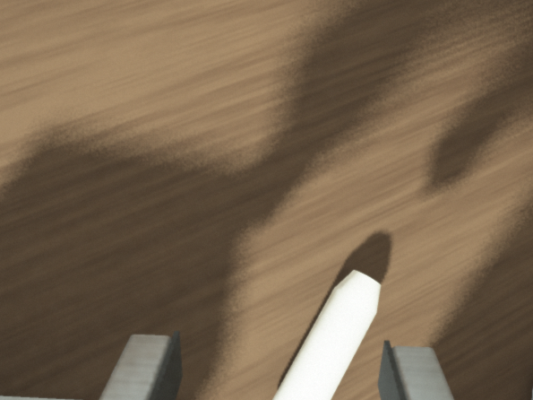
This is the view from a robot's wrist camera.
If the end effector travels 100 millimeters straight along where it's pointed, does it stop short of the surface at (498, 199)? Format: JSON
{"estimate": false}

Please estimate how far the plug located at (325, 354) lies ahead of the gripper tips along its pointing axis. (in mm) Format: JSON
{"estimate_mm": 19}

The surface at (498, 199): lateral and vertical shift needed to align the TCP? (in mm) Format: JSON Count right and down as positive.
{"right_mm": 67, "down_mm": -9}

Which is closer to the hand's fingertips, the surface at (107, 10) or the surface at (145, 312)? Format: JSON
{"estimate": "surface at (145, 312)"}

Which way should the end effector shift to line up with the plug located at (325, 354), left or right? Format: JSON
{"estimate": "right"}

